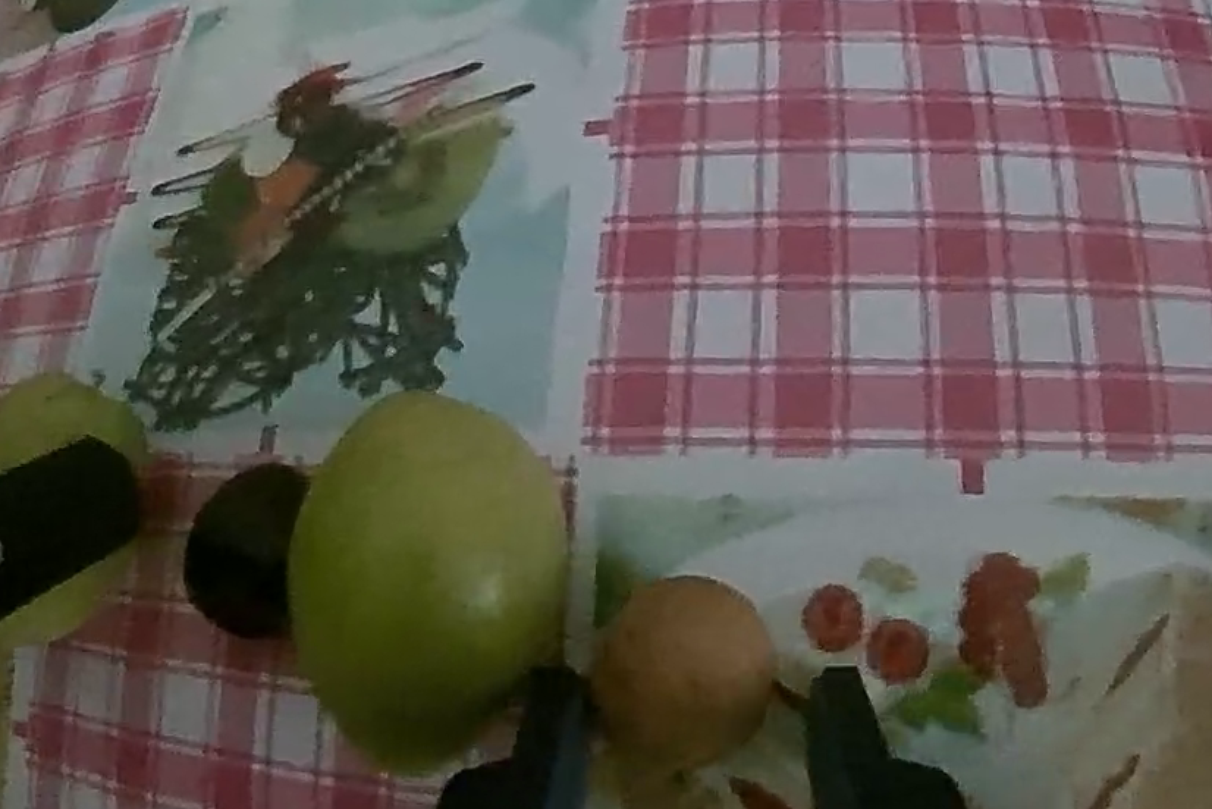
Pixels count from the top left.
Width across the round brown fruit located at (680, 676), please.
About 25 millimetres.
